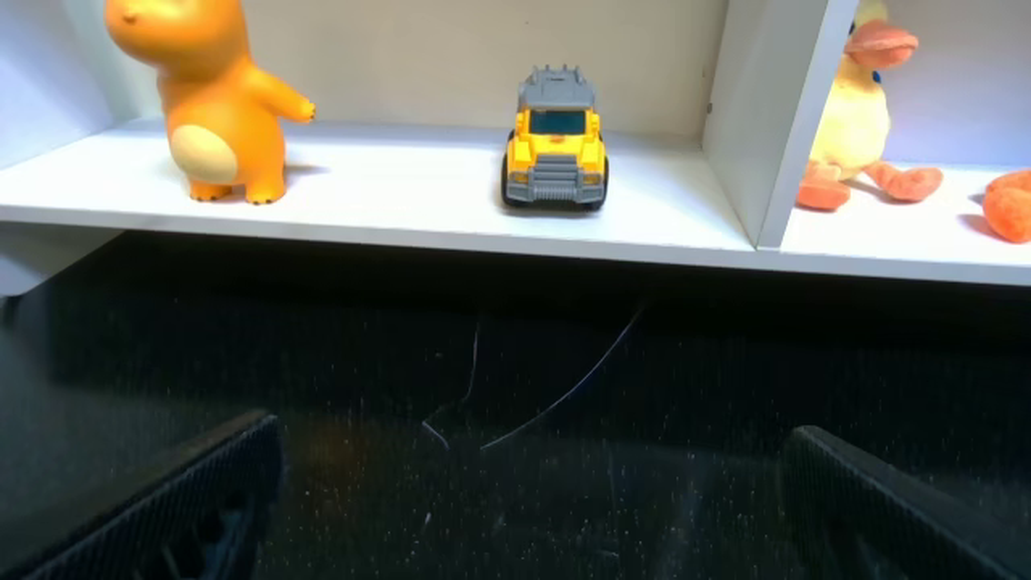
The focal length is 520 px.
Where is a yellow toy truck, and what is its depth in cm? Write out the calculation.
Location: (556, 160)
Edge pixels: (510, 134), (602, 139)
Size in pixels = sqrt((602 - 510)^2 + (139 - 134)^2) = 92 px
Real size ≈ 5.3 cm
Distance from the camera = focal length * real size / size in pixels = 520 * 5.3 / 92 = 30.0 cm
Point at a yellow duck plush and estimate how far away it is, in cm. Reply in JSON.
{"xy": [881, 45], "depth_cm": 29.8}
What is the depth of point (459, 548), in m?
0.24
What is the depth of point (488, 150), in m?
0.41
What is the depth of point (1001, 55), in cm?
35.7
